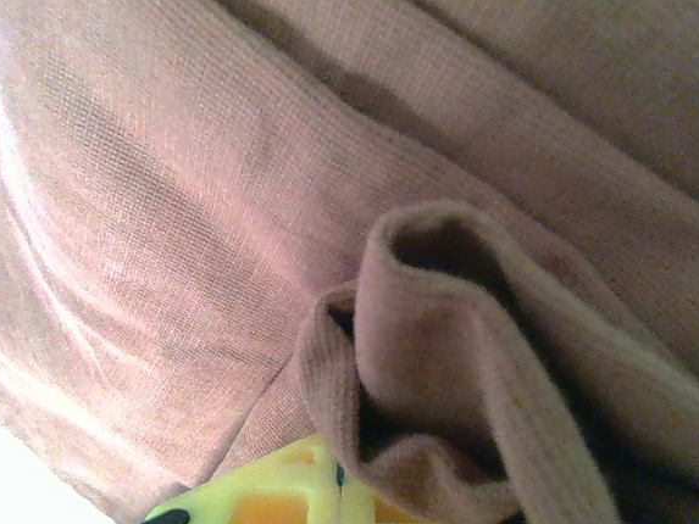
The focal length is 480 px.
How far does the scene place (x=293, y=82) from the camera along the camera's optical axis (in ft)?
0.289

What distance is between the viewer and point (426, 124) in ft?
0.270

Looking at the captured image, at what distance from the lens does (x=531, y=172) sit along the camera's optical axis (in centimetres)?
7.5

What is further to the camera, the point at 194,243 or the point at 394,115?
the point at 194,243

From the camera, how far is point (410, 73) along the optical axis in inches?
3.20

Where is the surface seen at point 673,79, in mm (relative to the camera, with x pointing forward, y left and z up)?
(62, -41, 23)

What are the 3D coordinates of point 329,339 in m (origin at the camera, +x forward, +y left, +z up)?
(0.077, 0.003, -0.012)

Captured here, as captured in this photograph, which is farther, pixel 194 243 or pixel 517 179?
pixel 194 243

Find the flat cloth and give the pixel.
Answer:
[171, 200]

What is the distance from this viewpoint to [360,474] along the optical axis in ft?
0.225

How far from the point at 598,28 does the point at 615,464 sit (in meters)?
0.063

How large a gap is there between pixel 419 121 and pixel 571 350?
44mm

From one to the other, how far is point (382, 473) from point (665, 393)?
1.51 inches

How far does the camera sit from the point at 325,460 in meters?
0.077

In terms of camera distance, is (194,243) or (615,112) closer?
(615,112)

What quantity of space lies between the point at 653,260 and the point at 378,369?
0.042 m

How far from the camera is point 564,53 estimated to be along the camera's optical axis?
0.068 m

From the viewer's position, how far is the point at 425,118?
0.082 m

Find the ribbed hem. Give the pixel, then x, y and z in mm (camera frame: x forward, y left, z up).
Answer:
(437, 345), at (66, -12, -11)
